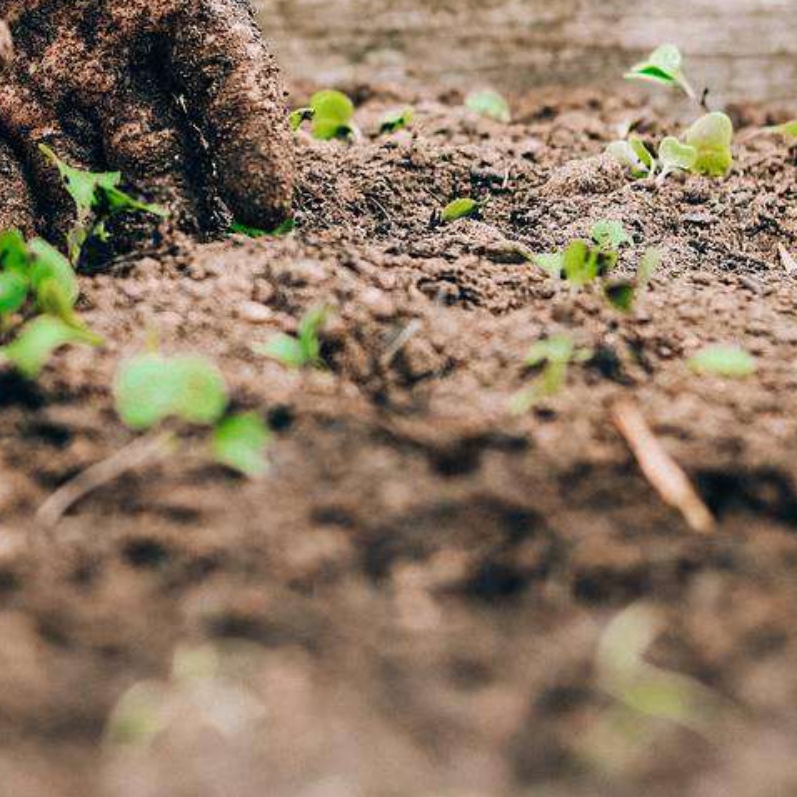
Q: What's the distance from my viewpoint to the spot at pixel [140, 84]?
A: Roughly 68.0 centimeters.
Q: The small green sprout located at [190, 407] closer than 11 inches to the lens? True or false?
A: False.
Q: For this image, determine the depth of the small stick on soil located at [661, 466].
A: Its depth is about 53.9 centimeters.
